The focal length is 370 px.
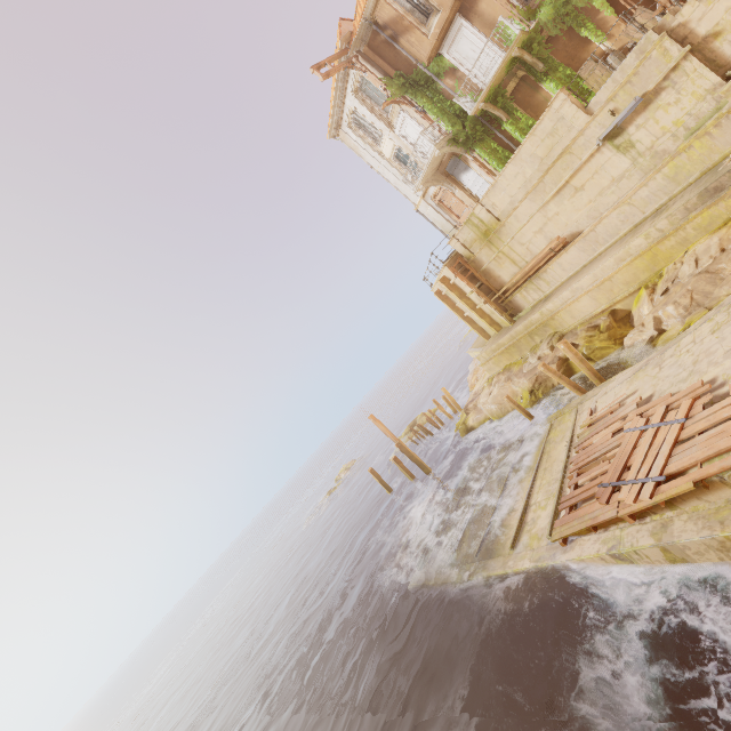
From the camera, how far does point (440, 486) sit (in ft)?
74.1

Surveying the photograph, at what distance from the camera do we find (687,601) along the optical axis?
6.76m

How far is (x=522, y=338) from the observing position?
18766 mm

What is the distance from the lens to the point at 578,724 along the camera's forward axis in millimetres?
6797

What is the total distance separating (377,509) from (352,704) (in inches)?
673

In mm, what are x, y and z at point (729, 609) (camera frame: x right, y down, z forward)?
(6170, 4136, 6199)

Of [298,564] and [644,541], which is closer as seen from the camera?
[644,541]

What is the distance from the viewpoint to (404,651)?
13102mm

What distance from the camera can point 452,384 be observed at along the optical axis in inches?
1786

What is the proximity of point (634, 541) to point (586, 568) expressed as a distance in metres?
1.52

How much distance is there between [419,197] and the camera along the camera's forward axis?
25281mm

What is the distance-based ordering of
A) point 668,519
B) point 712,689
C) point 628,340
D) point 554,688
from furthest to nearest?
point 628,340
point 554,688
point 668,519
point 712,689

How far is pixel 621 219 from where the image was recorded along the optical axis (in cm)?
1458

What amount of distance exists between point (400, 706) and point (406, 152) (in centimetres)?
2763

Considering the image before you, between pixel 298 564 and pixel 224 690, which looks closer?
pixel 224 690

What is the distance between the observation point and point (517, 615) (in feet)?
31.6

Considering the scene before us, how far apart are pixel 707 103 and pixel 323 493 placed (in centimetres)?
7104

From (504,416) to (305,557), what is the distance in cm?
3066

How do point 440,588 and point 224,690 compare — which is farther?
point 224,690

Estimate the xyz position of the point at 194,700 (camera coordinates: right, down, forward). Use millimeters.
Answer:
(-15286, 30009, 32719)

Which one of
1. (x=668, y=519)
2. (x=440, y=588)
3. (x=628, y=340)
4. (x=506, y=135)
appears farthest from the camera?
(x=506, y=135)

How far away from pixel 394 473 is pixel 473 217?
2451cm

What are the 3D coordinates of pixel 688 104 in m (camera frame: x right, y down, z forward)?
(10.37, -8.38, 11.74)
